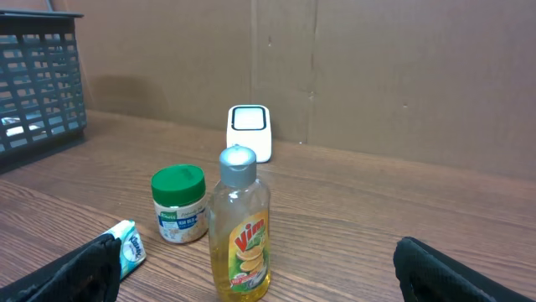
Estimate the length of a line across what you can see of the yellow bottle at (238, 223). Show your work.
Physical span ≈ 5.4 cm
Edge pixels: (208, 224), (268, 223)
Span in the image = √((268 - 208)² + (224 - 223)²) = 60 px
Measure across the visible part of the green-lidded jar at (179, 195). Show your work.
Physical span ≈ 9.8 cm
Edge pixels: (176, 165), (185, 241)
Span in the image = √((185 - 176)² + (241 - 165)²) = 77 px
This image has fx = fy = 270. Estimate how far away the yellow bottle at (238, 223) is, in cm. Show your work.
Distance = focal length × physical span / span in the image = 270 × 5.4 / 60 = 24.3 cm
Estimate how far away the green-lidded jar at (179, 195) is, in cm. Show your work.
Distance = focal length × physical span / span in the image = 270 × 9.8 / 77 = 34.4 cm
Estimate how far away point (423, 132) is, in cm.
54.3
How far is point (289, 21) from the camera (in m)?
0.57
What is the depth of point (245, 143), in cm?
54.2
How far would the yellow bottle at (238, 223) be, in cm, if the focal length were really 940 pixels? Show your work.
Distance = focal length × physical span / span in the image = 940 × 5.4 / 60 = 84.6 cm
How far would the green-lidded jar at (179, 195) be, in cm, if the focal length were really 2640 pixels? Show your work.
Distance = focal length × physical span / span in the image = 2640 × 9.8 / 77 = 336.0 cm
